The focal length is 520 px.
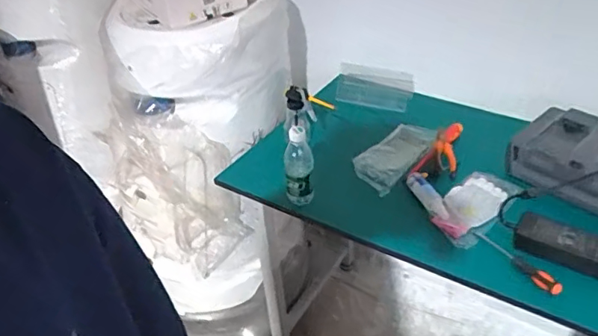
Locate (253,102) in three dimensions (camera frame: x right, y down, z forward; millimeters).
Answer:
(-113, -163, 1297)

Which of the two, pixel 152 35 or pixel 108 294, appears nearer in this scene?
pixel 108 294

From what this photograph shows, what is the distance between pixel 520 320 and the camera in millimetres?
1737

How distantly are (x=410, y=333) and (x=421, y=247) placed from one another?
2.615 ft

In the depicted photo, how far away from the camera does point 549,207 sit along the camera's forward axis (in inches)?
41.40

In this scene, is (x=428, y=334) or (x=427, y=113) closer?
(x=427, y=113)

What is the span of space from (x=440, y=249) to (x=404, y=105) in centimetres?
55.4

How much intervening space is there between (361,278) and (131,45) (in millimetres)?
1124

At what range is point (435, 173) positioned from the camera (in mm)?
1169

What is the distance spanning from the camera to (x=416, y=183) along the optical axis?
1.112 m

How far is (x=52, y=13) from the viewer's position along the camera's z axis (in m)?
1.578

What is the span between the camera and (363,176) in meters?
1.166

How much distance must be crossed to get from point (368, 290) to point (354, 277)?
68 mm

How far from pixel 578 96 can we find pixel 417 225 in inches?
19.65

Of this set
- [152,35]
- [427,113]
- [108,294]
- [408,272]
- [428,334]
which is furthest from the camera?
[408,272]

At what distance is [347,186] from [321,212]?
9.8 centimetres

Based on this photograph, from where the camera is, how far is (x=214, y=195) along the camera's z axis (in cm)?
134.5

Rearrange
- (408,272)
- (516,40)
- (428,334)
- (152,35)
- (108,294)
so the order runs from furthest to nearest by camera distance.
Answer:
(408,272), (428,334), (152,35), (516,40), (108,294)

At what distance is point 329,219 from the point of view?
1.084 m

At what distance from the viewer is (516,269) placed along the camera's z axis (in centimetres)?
95.5

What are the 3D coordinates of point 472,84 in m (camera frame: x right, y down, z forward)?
(0.435, -0.210, 1.309)

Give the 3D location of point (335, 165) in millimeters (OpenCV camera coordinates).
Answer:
(85, -6, 1227)

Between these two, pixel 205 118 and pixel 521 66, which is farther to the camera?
pixel 205 118
